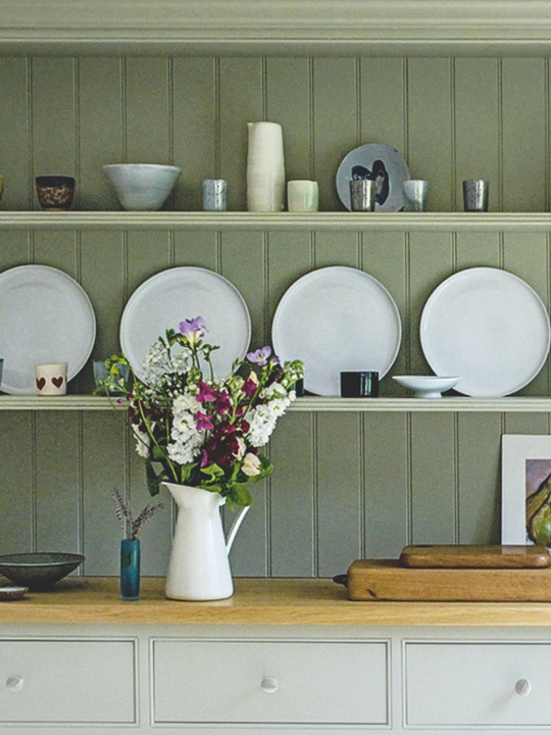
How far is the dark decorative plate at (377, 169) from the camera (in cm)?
293.6
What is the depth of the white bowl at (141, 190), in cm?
281.1
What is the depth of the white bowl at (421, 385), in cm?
277.1
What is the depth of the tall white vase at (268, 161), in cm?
282.6
